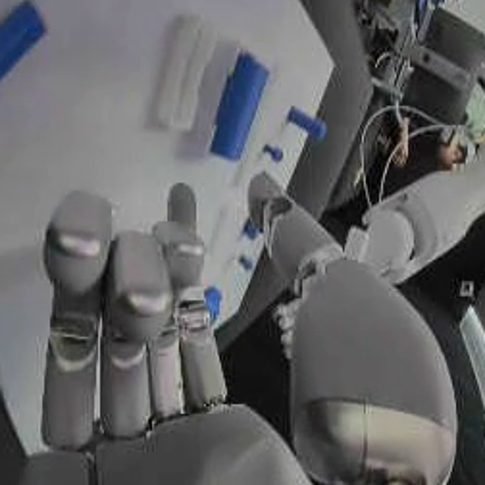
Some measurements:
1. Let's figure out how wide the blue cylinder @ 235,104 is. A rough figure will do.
3cm
